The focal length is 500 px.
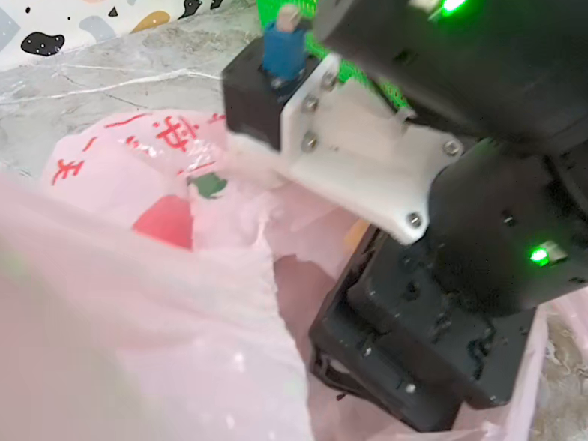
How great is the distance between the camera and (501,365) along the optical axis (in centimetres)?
15.6

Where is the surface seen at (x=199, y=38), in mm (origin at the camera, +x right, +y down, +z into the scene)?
(-117, -202, 611)

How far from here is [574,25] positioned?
0.087 metres

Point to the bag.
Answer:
[187, 394]

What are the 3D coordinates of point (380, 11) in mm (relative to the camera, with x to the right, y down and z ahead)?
(14, -33, 88)

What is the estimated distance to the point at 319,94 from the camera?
0.500 ft

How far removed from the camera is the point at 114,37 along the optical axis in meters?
0.648

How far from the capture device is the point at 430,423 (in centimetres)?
16.0

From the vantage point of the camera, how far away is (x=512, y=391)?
0.156m

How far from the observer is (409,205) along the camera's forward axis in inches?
5.80

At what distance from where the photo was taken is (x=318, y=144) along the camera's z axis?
0.158 m
